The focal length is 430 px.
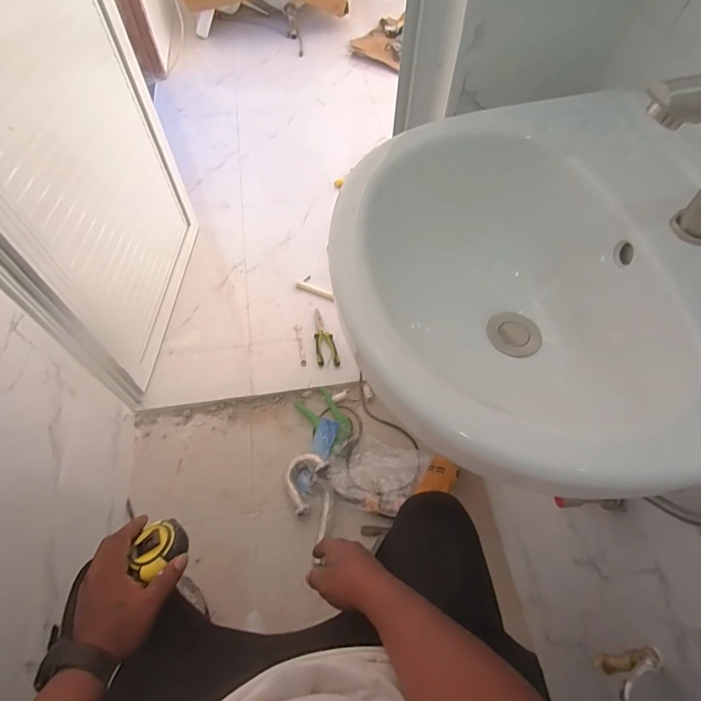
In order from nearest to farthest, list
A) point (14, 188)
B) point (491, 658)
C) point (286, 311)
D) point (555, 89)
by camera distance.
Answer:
point (491, 658), point (555, 89), point (14, 188), point (286, 311)

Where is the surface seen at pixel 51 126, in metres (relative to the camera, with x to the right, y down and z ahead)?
(-0.567, -0.426, 0.816)

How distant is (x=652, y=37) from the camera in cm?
46.1

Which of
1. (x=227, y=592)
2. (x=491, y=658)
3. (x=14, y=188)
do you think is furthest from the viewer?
(x=227, y=592)

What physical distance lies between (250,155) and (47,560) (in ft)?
5.41

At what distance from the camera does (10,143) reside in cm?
71.2

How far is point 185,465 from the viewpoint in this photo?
112.1cm

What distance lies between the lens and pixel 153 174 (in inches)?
48.21

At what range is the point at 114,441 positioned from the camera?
104.9 cm

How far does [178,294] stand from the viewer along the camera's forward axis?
4.532 feet

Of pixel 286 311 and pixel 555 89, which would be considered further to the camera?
pixel 286 311

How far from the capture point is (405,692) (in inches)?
16.36

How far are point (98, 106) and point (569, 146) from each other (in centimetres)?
100.5

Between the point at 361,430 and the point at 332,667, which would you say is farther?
the point at 361,430

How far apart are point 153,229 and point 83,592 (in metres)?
1.01

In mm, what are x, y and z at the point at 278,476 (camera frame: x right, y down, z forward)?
(-186, 324, 1107)

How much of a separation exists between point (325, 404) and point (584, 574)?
0.70 metres

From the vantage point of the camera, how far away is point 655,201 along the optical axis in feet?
1.34

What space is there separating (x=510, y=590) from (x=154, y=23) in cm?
292.9

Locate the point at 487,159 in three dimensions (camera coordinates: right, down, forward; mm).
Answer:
(142, -198, 445)

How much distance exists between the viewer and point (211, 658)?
520 millimetres

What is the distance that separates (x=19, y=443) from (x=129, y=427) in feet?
1.36

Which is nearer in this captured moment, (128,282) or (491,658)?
(491,658)
